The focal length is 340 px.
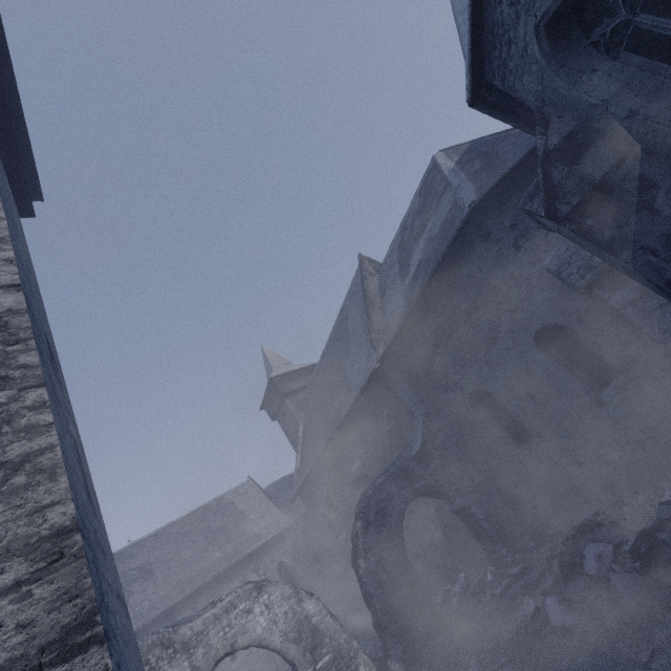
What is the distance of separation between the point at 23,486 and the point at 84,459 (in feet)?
10.2

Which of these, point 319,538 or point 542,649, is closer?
point 542,649

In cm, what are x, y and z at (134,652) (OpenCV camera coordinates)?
(-200, 317, 335)

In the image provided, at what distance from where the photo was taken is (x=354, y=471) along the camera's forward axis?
14164mm

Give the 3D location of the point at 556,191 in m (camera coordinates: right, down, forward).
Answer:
(3.42, -2.23, 5.20)

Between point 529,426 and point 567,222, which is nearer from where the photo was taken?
point 567,222

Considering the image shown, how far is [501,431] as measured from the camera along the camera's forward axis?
10.2 m

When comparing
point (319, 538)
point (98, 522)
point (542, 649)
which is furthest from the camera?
point (319, 538)

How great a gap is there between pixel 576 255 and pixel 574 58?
384 cm

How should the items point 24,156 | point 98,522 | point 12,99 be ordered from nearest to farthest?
1. point 98,522
2. point 12,99
3. point 24,156

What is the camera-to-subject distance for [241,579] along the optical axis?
2403cm

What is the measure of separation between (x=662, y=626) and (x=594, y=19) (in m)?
7.73

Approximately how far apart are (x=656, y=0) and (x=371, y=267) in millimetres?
13866

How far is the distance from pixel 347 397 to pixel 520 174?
10504 millimetres

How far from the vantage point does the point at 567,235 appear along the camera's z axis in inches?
210

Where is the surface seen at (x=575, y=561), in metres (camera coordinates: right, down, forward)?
(4.28, 4.03, 5.99)

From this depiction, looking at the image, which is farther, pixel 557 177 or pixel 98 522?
pixel 557 177

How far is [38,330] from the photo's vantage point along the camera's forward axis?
3527 millimetres

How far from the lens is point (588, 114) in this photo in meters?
4.90

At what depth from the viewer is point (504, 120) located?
727cm

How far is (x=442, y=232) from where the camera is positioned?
1040 cm

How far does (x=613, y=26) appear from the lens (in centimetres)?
430

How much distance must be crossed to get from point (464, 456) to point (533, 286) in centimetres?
565
